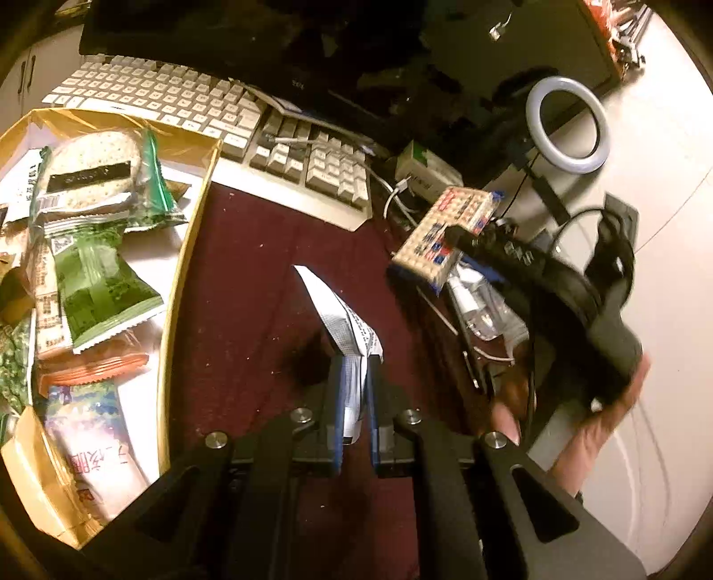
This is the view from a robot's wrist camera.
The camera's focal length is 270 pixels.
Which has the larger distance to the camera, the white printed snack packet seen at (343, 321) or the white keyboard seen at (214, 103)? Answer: the white keyboard
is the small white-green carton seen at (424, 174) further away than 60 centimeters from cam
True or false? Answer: false
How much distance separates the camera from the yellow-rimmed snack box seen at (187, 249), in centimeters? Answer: 12.1 centimeters
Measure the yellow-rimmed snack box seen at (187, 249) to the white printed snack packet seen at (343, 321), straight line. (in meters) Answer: 0.088 meters
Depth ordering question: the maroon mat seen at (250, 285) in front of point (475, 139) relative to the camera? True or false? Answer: true
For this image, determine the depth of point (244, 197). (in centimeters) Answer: 21.4 centimeters
